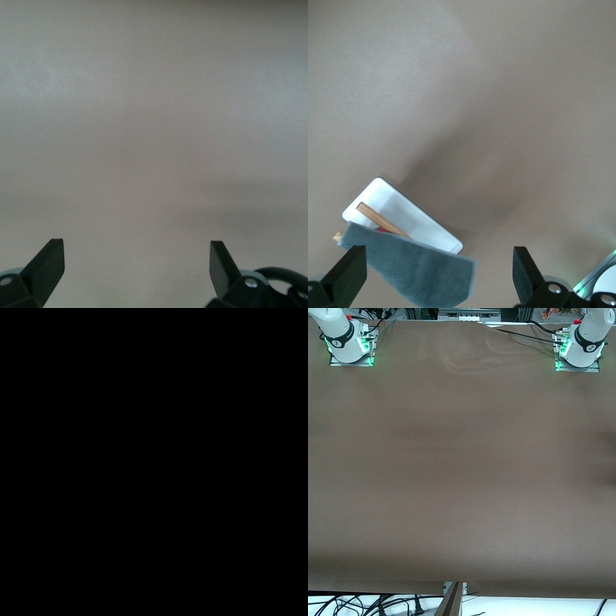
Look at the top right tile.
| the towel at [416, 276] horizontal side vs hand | Left. |
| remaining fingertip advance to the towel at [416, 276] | 4.1 in. |
